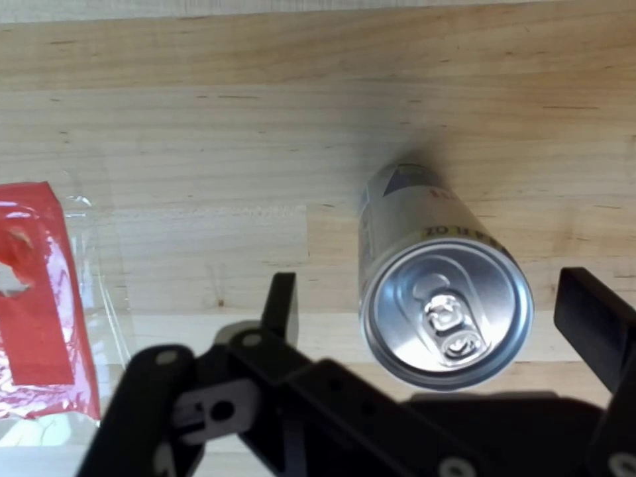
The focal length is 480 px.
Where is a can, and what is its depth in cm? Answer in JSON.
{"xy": [447, 307], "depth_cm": 14.5}
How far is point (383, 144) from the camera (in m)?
0.26
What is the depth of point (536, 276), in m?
0.28
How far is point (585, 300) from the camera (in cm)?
14.1
